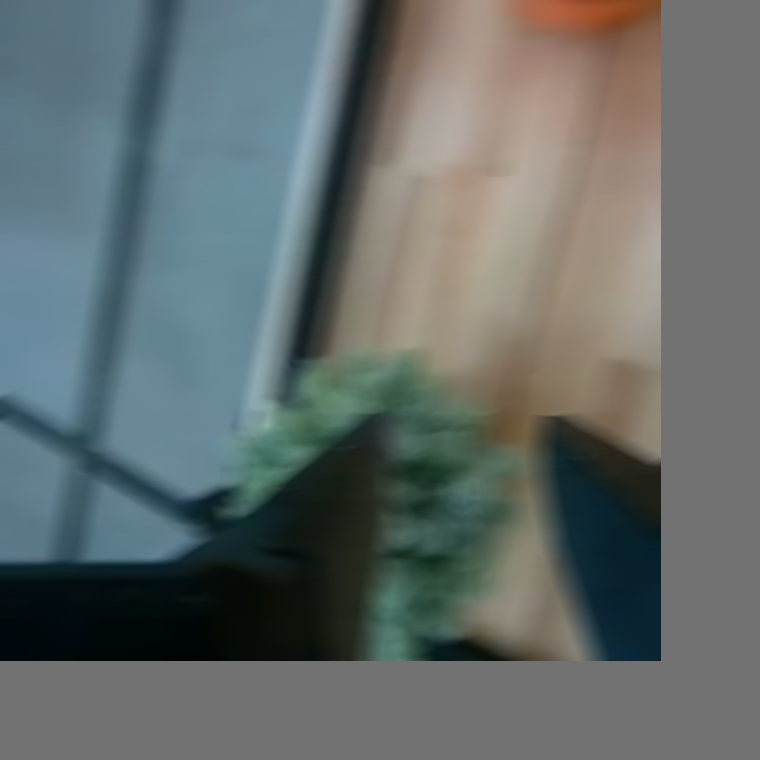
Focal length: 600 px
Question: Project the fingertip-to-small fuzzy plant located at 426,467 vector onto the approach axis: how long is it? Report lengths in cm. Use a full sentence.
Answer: The along-axis distance from the fingertips to the small fuzzy plant located at 426,467 works out to 14.5 cm.

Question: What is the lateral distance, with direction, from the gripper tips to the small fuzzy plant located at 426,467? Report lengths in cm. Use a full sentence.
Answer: Centering the tool tip on the small fuzzy plant located at 426,467 calls for a sideways translation of 0.4 cm left.

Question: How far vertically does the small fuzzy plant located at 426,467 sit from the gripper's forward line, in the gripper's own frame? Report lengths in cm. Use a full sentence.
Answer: In the tool frame, the up-or-down offset from the tool line to the small fuzzy plant located at 426,467 is 9.7 cm down.

